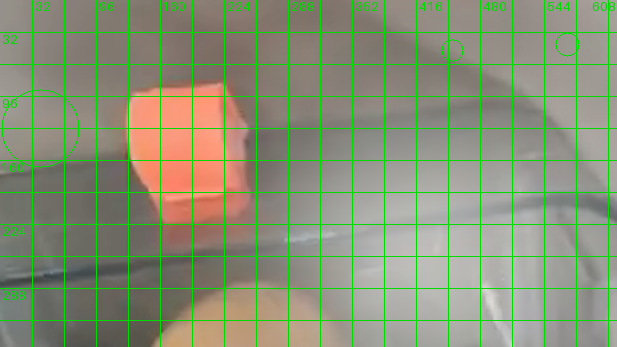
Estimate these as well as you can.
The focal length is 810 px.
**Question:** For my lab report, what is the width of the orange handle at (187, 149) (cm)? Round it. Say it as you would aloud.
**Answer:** two centimetres

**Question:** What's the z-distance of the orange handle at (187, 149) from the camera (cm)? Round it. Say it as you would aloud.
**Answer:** twelve centimetres

